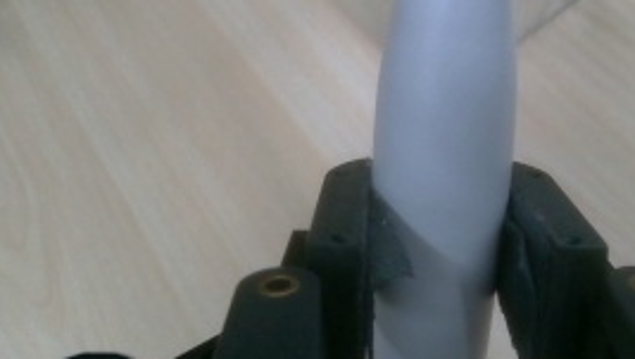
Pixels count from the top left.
From this vantage point, how far off is the spot at pixel <127, 82>?
26 centimeters
At what distance from the camera does the spot at pixel <17, 181> appear?
25 centimeters
How far does the camera sit from the spot at pixel <538, 1>?
21 centimeters
How far is the spot at pixel <538, 355> from the spot at pixel <524, 108>?
16 centimeters
What's the depth of the spot at pixel <538, 355> in this frame?
7 centimeters
Please compute the straight-line distance between the spot at pixel <538, 1> and the spot at pixel <17, 181>.
24 centimeters
